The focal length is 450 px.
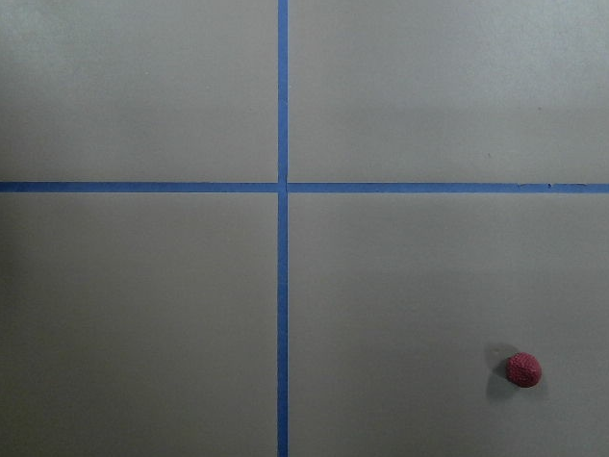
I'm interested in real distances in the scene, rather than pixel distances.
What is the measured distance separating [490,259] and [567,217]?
3.50 inches

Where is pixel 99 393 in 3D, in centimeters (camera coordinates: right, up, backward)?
(-19.2, -15.4, -41.9)

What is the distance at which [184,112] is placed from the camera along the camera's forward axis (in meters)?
0.44

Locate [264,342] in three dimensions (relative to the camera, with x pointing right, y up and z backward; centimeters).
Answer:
(-3.8, -10.8, -42.5)

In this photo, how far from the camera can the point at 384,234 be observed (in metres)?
0.44

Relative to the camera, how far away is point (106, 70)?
0.44 m

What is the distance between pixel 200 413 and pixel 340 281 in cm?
18.0

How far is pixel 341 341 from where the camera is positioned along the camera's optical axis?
1.400ft

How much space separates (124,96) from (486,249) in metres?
0.39

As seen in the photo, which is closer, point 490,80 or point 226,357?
point 226,357

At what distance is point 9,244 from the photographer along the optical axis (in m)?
0.43

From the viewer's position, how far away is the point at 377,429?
42.2 cm

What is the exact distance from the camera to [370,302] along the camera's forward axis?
43.0 cm

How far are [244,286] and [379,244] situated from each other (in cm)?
13.6

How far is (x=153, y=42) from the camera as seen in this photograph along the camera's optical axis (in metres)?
0.44

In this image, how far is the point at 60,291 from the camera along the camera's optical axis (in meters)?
0.42

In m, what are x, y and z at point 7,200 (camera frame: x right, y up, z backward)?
(-0.286, 0.027, -0.429)

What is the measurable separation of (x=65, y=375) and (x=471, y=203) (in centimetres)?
42.2

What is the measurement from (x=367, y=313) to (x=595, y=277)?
22.9 cm
